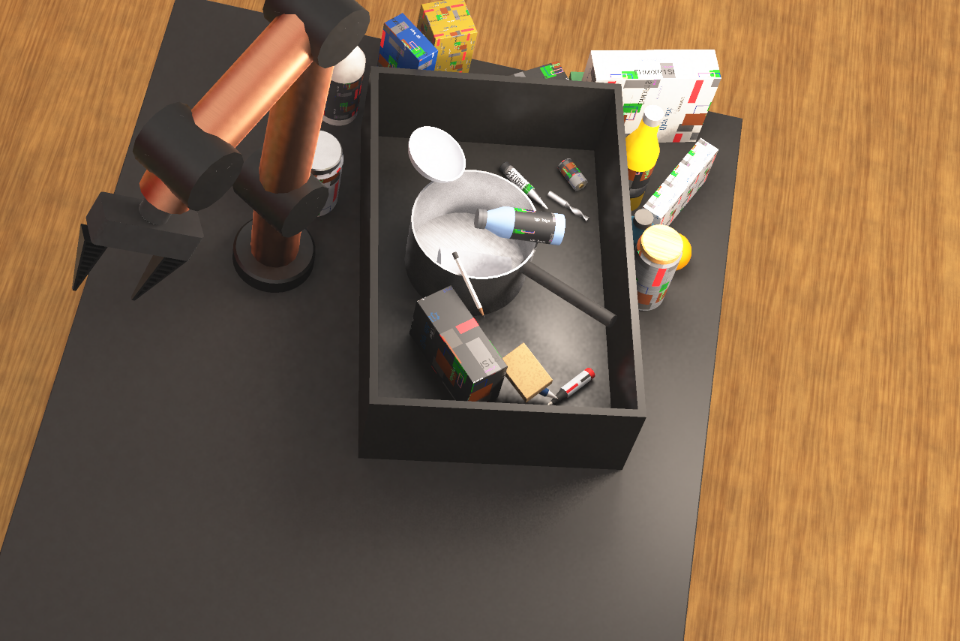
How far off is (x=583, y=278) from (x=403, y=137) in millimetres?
382

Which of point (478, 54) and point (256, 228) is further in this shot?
point (478, 54)

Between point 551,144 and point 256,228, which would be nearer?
point 256,228

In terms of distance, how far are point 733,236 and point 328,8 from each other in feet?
6.197

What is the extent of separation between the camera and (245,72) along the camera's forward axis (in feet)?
8.480

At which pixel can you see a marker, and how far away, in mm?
(574, 385), 3059 mm

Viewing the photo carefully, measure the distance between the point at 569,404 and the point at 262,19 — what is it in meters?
0.863

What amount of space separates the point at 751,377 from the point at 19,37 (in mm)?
1727

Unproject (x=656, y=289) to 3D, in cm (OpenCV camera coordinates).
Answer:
(27.5, -4.8, 311.2)

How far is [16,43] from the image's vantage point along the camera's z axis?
4305mm

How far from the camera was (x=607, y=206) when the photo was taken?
10.425ft

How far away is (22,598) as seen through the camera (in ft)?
9.115

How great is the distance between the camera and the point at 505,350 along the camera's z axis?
10.154 feet

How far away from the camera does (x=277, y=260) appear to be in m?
3.054

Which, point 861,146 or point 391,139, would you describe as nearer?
point 391,139

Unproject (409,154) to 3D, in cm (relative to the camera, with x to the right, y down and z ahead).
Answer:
(-10.7, -25.3, 306.0)

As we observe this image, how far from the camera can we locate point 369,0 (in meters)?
4.509

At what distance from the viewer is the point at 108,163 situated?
4.183m
